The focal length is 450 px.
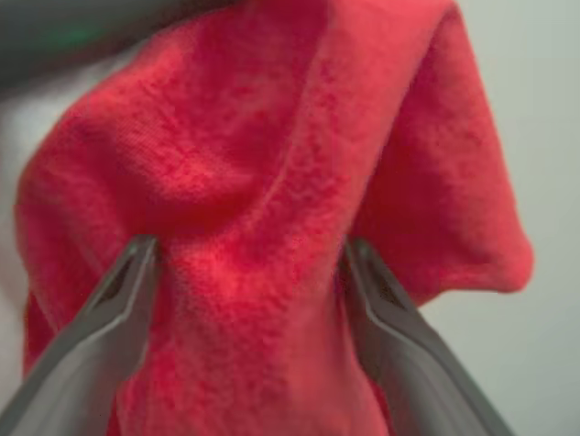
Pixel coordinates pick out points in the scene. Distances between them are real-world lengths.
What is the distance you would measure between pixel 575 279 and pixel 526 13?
32.5cm

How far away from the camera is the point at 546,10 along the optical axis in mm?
524

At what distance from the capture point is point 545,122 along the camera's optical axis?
21.94 inches

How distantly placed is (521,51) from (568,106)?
0.269ft

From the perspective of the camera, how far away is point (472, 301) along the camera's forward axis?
2.104ft

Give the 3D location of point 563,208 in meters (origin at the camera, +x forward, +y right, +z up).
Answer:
(0.578, 0.327, 0.011)

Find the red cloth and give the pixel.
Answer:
[244, 156]

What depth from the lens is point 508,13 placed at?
0.536 metres

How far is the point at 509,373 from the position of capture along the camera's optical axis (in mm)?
656

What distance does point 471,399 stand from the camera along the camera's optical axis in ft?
0.246

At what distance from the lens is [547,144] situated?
22.15 inches

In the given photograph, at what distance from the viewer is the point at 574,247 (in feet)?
1.924

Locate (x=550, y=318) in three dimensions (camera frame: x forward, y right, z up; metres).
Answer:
(0.619, 0.333, -0.130)
